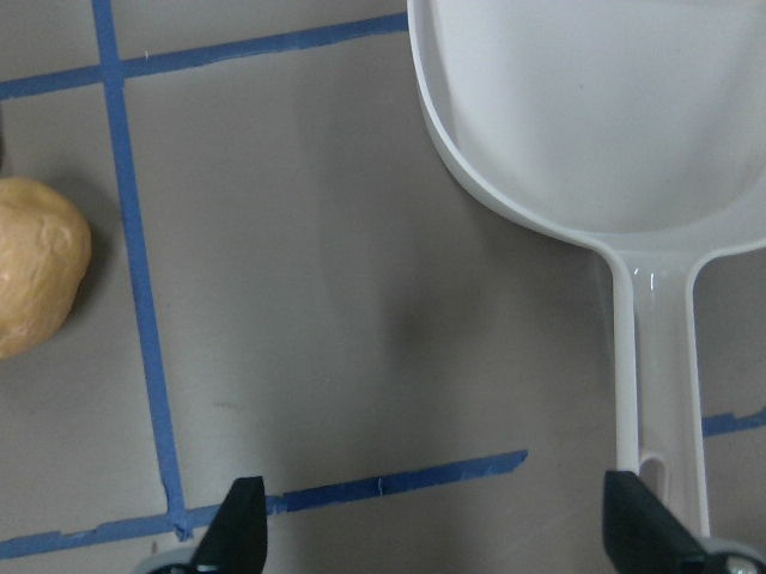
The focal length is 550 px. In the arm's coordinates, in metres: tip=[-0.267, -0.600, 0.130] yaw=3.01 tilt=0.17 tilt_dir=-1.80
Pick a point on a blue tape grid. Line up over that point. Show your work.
Blue tape grid: pixel (113, 71)
Going straight down, the gripper lands at: (408, 413)
Gap right in the picture ≈ -0.152 m
Gap up in the picture ≈ 0.186 m
Picture right, in the arm's axes = (cos(yaw), sin(yaw)) = (cos(3.01), sin(3.01)) = (-0.991, 0.131)
Picture up, in the arm's axes = (-sin(yaw), cos(yaw)) = (-0.131, -0.991)
Move = gap right × picture right + gap up × picture up = -0.152 × (-0.991, 0.131) + 0.186 × (-0.131, -0.991) = (0.126, -0.204) m
New position = tip + move = (-0.267, -0.600) + (0.126, -0.204) = (-0.141, -0.804) m
Length of the move = √(0.126² + (-0.204)²) = 0.240 m
Lined up already (within 0.02 m)? 0.240 ≥ 0.02, so no
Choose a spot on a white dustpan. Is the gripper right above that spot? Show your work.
White dustpan: pixel (602, 122)
Going straight down, the gripper lands at: (408, 413)
Gap right in the picture ≈ 0.106 m
Gap up in the picture ≈ 0.151 m
Picture right, in the arm's axes = (cos(yaw), sin(yaw)) = (cos(3.01), sin(3.01)) = (-0.991, 0.131)
Picture up, in the arm's axes = (-sin(yaw), cos(yaw)) = (-0.131, -0.991)
Move = gap right × picture right + gap up × picture up = 0.106 × (-0.991, 0.131) + 0.151 × (-0.131, -0.991) = (-0.125, -0.136) m
New position = tip + move = (-0.267, -0.600) + (-0.125, -0.136) = (-0.392, -0.736) m
Length of the move = √((-0.125)² + (-0.136)²) = 0.185 m
Lined up (within 0.02 m)? 0.185 ≥ 0.02, so no
